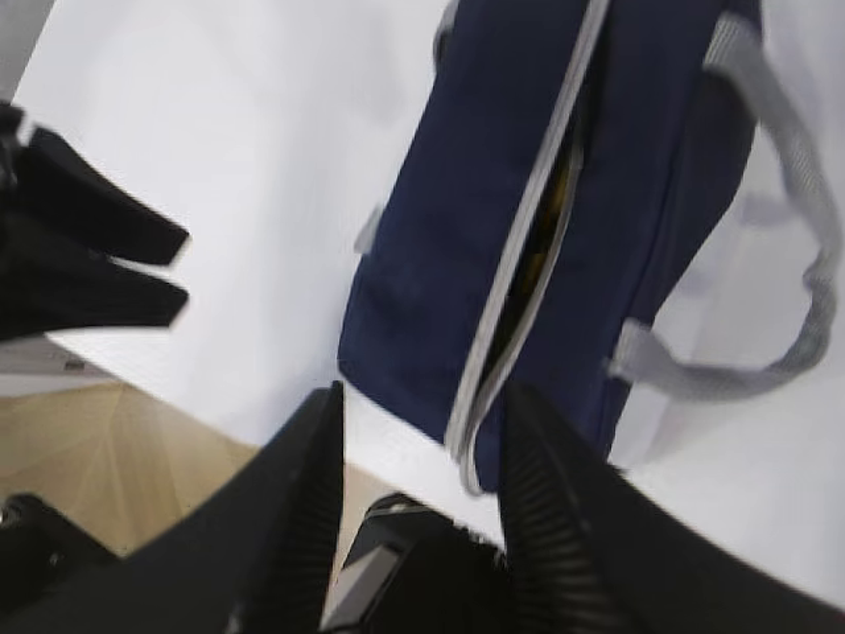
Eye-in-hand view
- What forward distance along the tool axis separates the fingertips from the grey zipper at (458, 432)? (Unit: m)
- 0.116 metres ahead.
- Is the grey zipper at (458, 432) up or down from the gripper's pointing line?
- The gripper should go down.
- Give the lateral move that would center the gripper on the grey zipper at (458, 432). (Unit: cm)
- Best guess: 1.8 centimetres right.
